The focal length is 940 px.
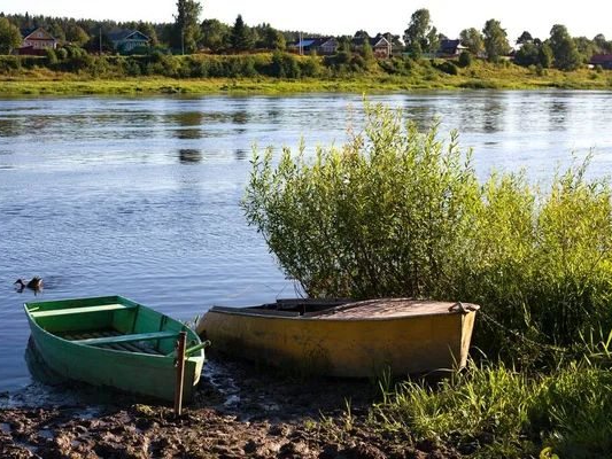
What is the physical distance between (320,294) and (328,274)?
46 centimetres

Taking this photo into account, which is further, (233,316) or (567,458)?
(233,316)

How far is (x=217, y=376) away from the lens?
36.2 feet

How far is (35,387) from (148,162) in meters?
22.2

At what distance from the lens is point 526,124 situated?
47.4 metres

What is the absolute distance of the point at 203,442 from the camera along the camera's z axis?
854 centimetres

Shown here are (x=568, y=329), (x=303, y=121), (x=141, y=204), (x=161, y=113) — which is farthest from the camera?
(x=161, y=113)

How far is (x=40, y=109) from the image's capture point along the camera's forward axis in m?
59.7

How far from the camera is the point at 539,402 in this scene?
8.50 m

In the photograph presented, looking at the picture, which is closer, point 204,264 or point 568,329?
point 568,329

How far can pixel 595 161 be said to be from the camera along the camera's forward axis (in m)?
30.3

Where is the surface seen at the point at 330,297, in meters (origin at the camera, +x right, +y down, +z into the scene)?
(0.31, 0.87, 12.00)

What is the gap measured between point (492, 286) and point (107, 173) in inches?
804

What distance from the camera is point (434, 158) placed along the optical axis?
11.5 meters

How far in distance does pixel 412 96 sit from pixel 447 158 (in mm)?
66324

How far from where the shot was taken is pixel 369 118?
38.5 feet

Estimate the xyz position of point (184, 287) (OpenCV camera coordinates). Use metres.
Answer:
(-2.04, 0.97, 15.71)

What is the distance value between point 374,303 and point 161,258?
7.93m

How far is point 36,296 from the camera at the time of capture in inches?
594

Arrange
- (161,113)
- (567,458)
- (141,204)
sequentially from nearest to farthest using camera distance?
(567,458) < (141,204) < (161,113)

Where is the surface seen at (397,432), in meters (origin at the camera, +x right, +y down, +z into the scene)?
(0.83, 1.83, 8.50)

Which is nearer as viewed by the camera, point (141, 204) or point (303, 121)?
point (141, 204)

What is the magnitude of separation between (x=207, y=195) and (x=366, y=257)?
14045mm
